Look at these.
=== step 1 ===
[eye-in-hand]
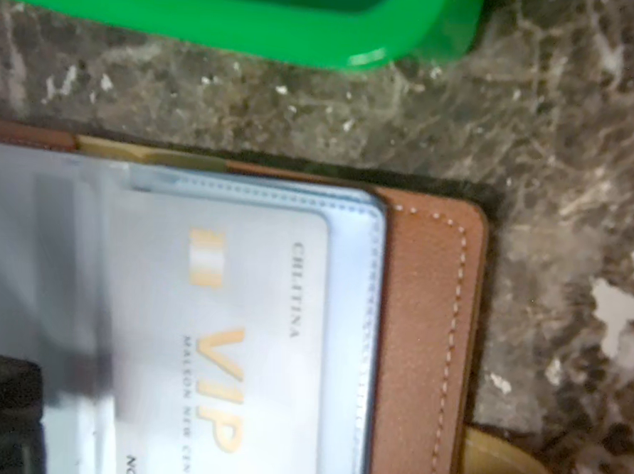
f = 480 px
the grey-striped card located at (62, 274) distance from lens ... 13.3 cm
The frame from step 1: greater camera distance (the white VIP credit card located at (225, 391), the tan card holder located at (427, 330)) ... the white VIP credit card
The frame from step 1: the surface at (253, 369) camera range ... 10.3 cm
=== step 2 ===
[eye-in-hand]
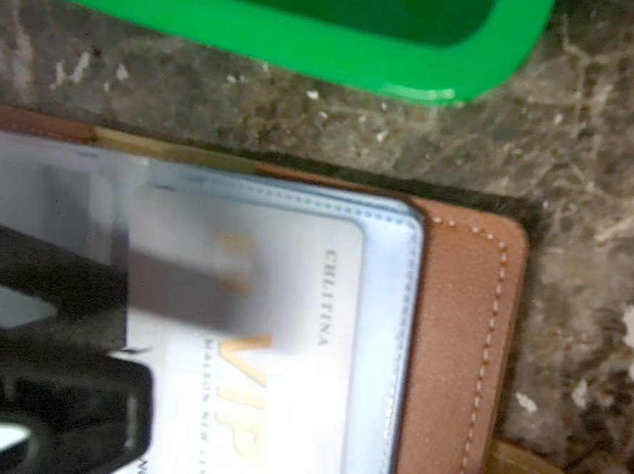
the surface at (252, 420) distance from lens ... 10.5 cm
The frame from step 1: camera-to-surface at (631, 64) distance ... 7.0 cm
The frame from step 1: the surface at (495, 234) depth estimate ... 8.4 cm
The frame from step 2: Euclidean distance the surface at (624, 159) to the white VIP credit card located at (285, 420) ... 8.1 cm
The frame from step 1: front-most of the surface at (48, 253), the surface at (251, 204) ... the surface at (251, 204)
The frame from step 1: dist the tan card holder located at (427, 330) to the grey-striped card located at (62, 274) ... 9.1 cm
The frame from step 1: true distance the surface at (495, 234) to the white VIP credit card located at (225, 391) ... 6.4 cm
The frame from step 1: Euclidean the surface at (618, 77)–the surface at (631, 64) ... 0.3 cm
